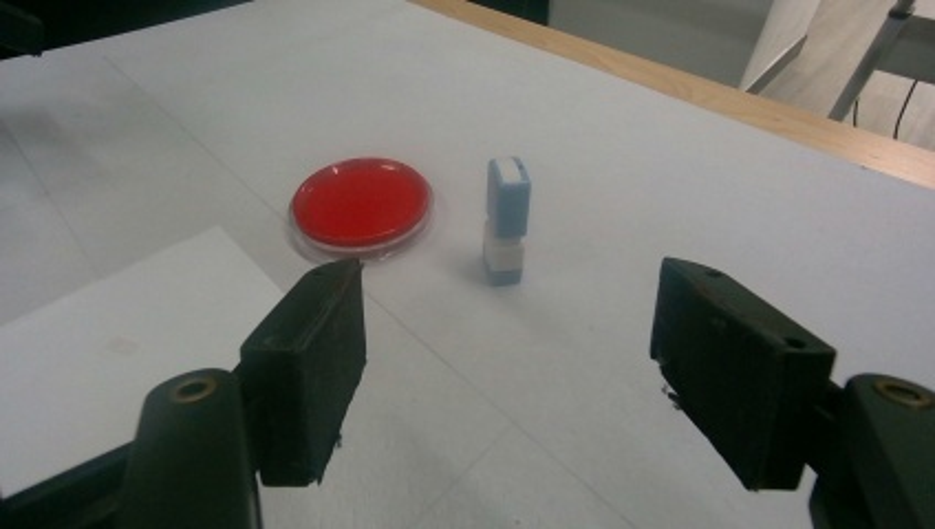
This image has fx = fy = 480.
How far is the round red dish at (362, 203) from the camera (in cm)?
26.8
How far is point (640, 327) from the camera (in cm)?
22.4
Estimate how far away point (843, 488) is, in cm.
6.2
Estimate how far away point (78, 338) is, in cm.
22.0
